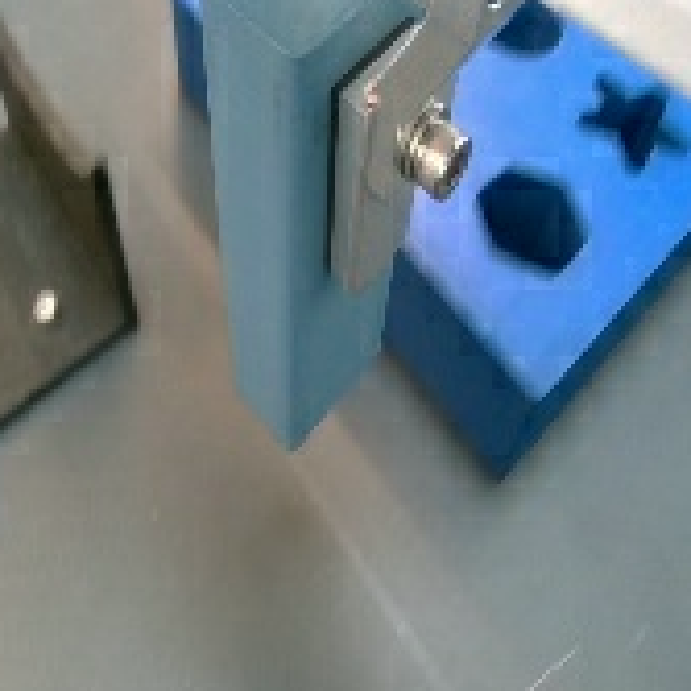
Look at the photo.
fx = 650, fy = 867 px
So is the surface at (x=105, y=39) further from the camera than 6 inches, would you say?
yes
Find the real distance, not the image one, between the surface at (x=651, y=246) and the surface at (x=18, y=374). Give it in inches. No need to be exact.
10
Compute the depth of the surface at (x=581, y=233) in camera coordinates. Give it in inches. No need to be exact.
10
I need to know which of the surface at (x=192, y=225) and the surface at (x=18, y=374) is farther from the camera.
surface at (x=192, y=225)
